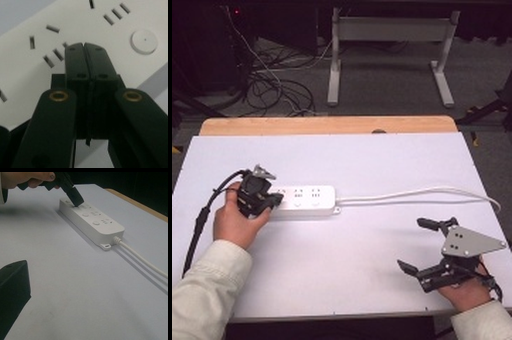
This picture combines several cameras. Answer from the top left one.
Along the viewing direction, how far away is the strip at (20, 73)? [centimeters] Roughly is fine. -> About 11 cm.
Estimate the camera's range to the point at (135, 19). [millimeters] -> About 128 mm.
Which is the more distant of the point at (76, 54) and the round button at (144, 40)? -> The round button at (144, 40).
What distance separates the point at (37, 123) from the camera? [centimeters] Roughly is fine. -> About 6 cm.
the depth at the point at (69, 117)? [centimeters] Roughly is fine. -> About 7 cm.
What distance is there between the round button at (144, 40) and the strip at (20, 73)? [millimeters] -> About 69 mm.
